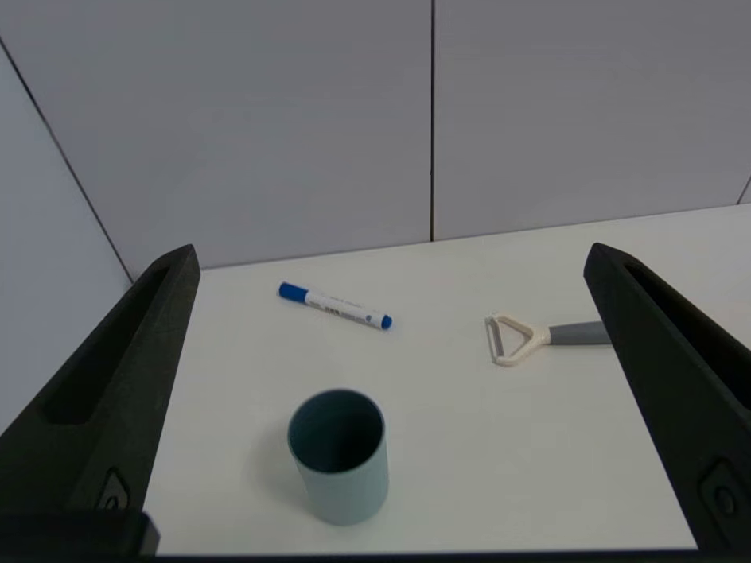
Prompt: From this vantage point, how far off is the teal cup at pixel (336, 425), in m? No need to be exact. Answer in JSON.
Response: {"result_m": 0.43}

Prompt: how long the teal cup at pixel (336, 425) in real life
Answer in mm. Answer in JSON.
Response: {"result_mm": 111}

